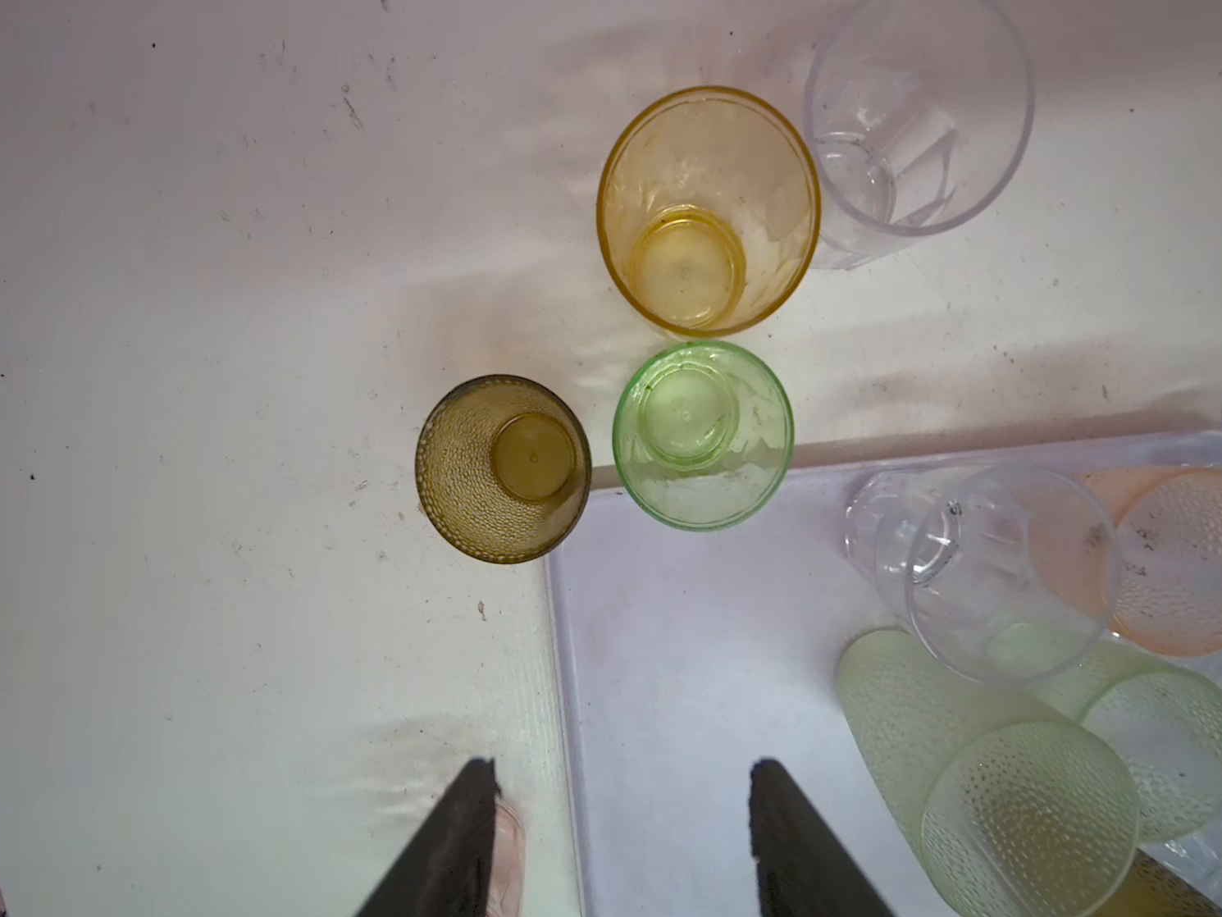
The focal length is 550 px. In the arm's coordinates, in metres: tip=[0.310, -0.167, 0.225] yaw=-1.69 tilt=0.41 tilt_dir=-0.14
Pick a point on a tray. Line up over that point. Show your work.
Tray: pixel (707, 627)
Spot straight below the gripper: (616, 558)
Gap right in the picture ≈ 0.052 m
Gap up in the picture ≈ -0.036 m
Picture right, in the arm's axes = (cos(yaw), sin(yaw)) = (cos(-1.69), sin(-1.69)) = (-0.119, -0.993)
Picture up, in the arm's axes = (-sin(yaw), cos(yaw)) = (0.993, -0.119)
Move = gap right · picture right + gap up · picture up = 0.052 · (-0.119, -0.993) + (-0.036) · (0.993, -0.119) = (-0.042, -0.047) m
New position = tip + move = (0.310, -0.167) + (-0.042, -0.047) = (0.268, -0.214) m
Length of the move = √((-0.042)² + (-0.047)²) = 0.063 m
Lined up before the move (within 0.02 m)? 0.063 ≥ 0.02, so no
